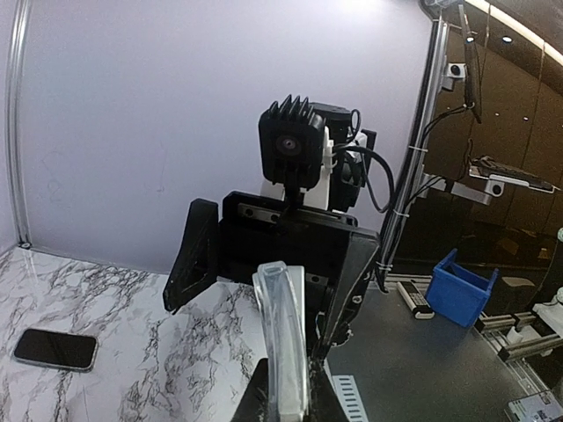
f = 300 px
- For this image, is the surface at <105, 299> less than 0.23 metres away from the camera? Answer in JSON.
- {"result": false}
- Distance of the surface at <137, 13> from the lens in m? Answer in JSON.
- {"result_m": 0.488}
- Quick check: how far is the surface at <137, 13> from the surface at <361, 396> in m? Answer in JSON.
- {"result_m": 0.859}
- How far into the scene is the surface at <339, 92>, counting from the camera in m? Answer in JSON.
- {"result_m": 0.599}
